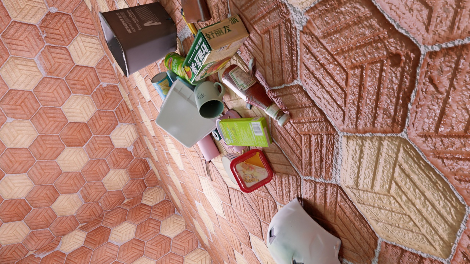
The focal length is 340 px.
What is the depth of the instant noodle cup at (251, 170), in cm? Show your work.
Edge pixels: (243, 154), (260, 187)
True size across the line of sight ≈ 12.0 cm
Size in pixels = √((260 - 243)² + (187 - 154)²) = 37 px
Depth = focal length · true size / size in pixels = 340 · 12.0 / 37 = 110.3 cm
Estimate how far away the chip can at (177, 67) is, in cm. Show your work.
Edge pixels: (165, 56), (204, 81)
True size across the line of sight ≈ 16.6 cm
Size in pixels = √((204 - 165)² + (81 - 56)²) = 46 px
Depth = focal length · true size / size in pixels = 340 · 16.6 / 46 = 122.7 cm
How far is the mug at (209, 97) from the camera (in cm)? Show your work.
Edge pixels: (209, 81), (209, 118)
True size across the line of sight ≈ 12.2 cm
Size in pixels = 118 - 81 = 37 px
Depth = focal length · true size / size in pixels = 340 · 12.2 / 37 = 112.1 cm
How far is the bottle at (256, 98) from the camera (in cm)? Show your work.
Edge pixels: (226, 68), (286, 123)
True size across the line of sight ≈ 20.7 cm
Size in pixels = √((286 - 226)² + (123 - 68)²) = 81 px
Depth = focal length · true size / size in pixels = 340 · 20.7 / 81 = 86.9 cm
